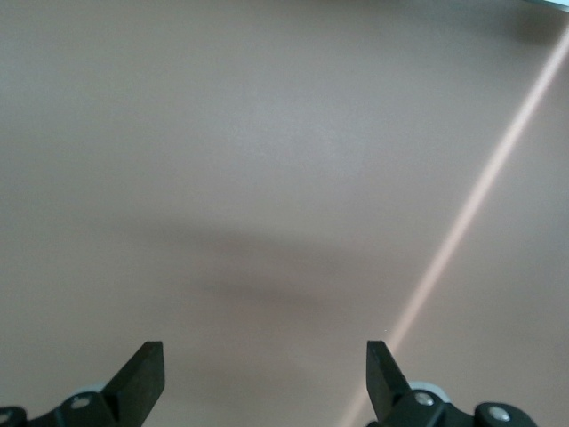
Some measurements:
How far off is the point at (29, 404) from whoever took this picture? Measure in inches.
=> 21.8 inches
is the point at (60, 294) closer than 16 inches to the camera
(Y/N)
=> N
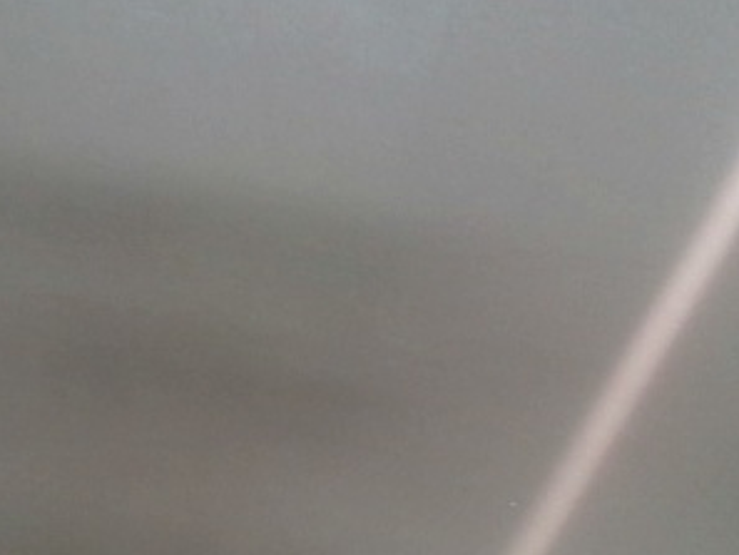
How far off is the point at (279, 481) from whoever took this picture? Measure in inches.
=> 21.7 inches
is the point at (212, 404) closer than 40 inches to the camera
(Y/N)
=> Y
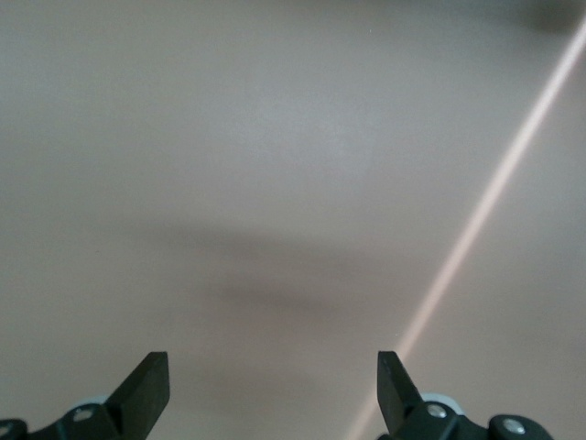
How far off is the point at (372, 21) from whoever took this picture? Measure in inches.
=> 19.3 inches
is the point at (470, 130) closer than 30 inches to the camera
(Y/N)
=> Y
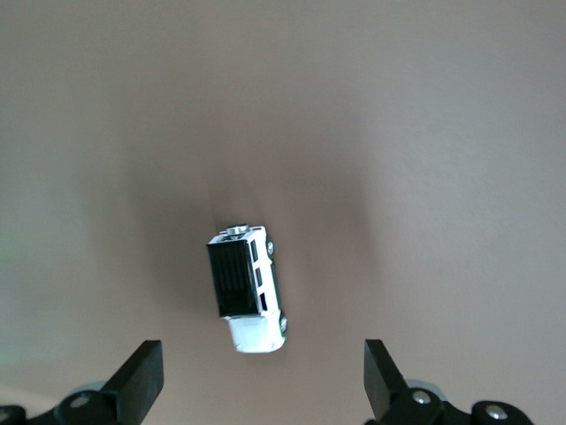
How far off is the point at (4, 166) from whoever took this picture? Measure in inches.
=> 16.9 inches
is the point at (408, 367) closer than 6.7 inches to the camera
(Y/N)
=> N
